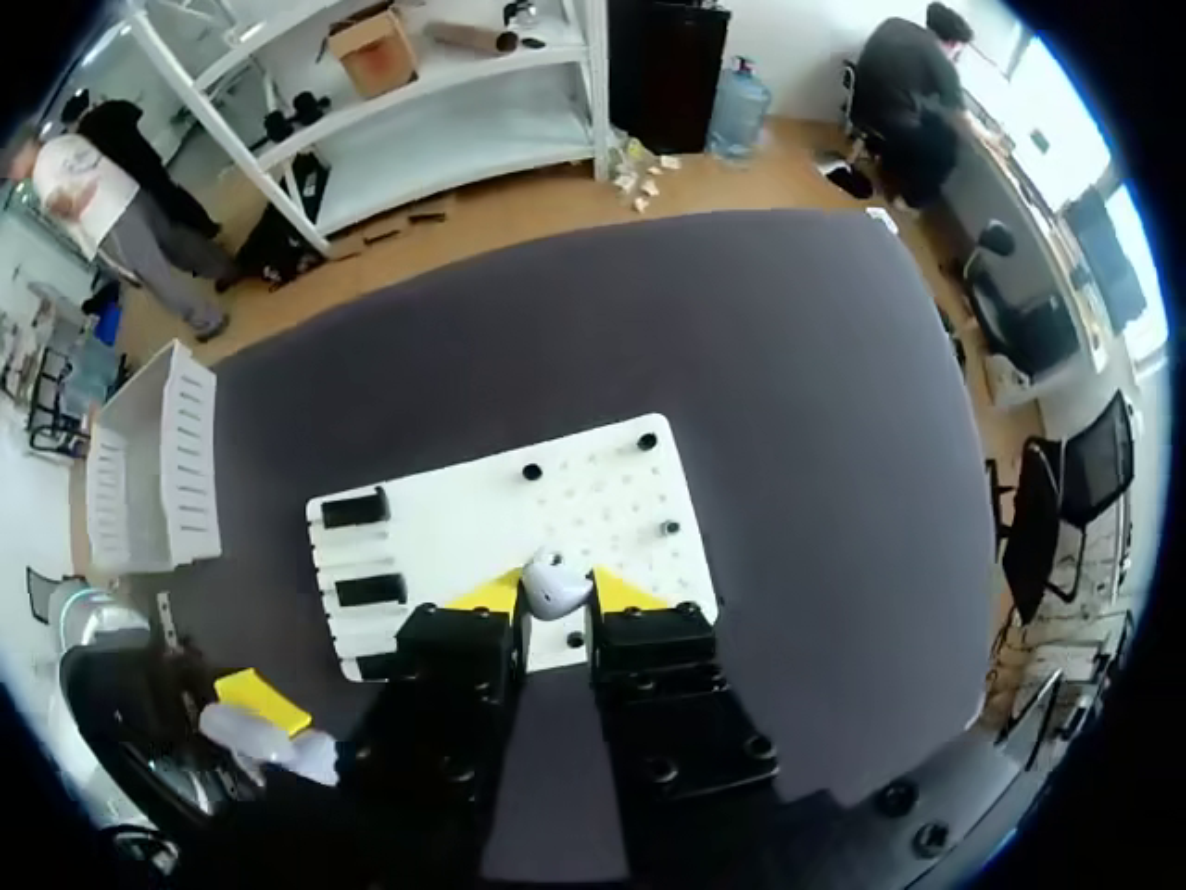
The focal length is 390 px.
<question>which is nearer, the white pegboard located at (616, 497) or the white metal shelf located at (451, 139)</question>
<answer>the white pegboard</answer>
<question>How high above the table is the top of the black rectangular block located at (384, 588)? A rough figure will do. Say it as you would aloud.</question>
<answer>three centimetres</answer>
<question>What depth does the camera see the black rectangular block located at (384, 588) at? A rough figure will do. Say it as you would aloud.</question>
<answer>twenty-three centimetres</answer>
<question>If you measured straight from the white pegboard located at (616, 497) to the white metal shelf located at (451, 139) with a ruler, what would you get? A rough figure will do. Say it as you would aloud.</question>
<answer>one hundred fifty-eight centimetres</answer>
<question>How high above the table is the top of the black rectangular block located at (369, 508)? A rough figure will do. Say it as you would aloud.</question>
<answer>three centimetres</answer>
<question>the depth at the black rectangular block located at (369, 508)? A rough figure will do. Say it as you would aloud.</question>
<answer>twenty-five centimetres</answer>
